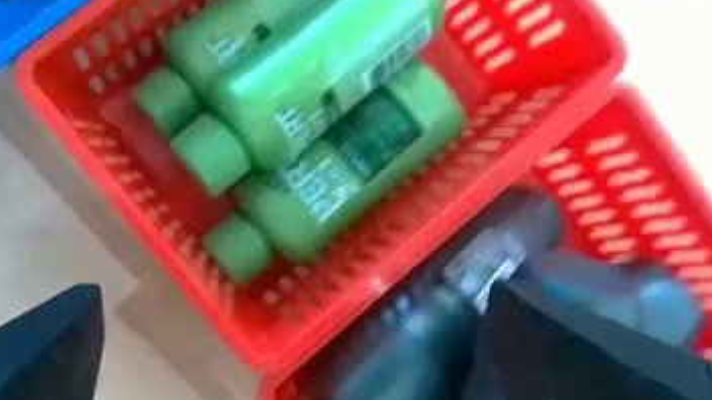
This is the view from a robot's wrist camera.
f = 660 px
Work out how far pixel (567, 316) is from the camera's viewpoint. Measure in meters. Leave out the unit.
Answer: 0.095
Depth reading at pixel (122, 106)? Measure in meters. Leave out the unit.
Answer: 0.223
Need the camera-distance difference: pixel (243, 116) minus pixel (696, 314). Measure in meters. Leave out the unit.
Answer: -0.055
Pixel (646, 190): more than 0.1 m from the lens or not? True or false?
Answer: true
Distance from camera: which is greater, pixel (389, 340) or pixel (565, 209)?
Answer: pixel (565, 209)
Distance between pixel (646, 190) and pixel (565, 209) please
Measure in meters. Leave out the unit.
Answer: 0.038
